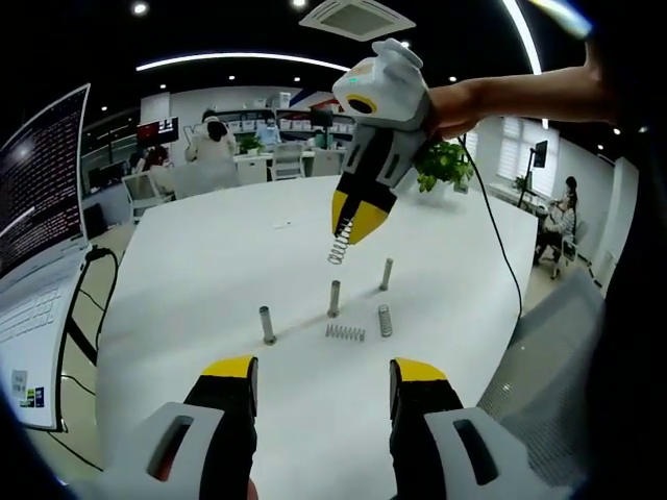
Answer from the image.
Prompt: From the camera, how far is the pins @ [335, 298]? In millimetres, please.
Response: I'd estimate 296 millimetres.

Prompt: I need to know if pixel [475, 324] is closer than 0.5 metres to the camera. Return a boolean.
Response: True

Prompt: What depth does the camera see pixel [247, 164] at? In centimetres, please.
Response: 262.9 centimetres from the camera.

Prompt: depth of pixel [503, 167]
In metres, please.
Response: Approximately 3.688 metres.

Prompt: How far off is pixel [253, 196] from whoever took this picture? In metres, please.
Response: It's 0.862 metres away.

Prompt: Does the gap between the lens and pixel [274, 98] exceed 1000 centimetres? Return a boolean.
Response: False

